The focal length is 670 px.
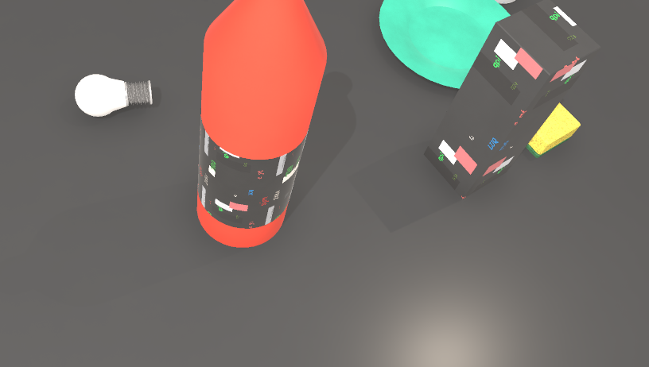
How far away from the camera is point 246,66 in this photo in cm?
44.1

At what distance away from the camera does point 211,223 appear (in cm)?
62.4

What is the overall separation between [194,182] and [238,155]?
17.4 cm

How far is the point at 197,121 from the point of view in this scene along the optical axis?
714mm

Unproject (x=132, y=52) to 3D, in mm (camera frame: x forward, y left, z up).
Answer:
(747, 216, 148)

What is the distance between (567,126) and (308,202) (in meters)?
0.32

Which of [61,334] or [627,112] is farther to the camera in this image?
[627,112]

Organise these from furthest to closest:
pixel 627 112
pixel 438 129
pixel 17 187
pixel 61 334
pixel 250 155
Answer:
pixel 627 112
pixel 438 129
pixel 17 187
pixel 61 334
pixel 250 155

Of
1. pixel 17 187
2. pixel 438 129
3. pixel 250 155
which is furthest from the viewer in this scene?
pixel 438 129

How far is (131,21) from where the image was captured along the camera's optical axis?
771 mm

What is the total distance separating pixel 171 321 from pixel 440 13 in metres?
0.53

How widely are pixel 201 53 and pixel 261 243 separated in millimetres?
251

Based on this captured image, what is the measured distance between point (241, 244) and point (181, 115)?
0.17 m

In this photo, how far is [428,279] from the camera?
66.4cm

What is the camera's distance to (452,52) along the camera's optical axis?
0.83 m

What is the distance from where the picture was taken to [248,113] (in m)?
0.47

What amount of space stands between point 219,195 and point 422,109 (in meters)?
0.31

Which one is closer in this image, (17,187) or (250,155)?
(250,155)

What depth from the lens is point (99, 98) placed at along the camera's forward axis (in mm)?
662

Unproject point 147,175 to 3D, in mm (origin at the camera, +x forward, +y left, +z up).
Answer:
(668, 178, 8)

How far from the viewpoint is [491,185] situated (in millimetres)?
740

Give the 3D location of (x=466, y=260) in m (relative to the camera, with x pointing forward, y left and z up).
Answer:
(0.683, -0.146, -0.080)
